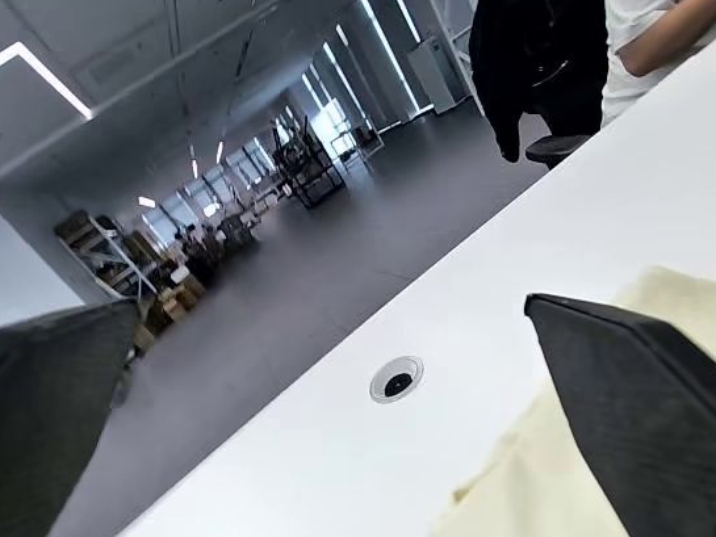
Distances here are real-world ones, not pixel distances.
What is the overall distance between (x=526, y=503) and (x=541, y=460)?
0.031 meters

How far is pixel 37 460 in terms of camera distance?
0.060 m

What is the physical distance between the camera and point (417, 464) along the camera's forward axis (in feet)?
1.029

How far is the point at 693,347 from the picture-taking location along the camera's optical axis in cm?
5.8

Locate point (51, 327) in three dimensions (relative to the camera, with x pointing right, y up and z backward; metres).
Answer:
(-0.051, -0.010, -0.066)

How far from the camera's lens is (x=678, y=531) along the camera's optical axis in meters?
0.052

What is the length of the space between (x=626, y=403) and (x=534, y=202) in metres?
0.667

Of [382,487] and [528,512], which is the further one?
[382,487]

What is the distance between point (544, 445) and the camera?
25.8 centimetres

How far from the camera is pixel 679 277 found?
32.6 cm

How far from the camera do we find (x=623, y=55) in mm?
1064

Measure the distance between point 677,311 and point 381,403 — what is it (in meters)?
0.271

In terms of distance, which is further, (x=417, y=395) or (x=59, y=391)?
(x=417, y=395)

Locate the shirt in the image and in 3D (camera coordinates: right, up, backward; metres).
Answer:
(552,503), at (0.114, -0.138, -0.222)

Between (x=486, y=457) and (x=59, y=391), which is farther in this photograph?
(x=486, y=457)

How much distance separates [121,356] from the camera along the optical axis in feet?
0.283

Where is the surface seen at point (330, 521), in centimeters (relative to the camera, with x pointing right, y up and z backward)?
(-2.3, -21.1, -31.5)

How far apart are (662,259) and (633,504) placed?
14.99 inches
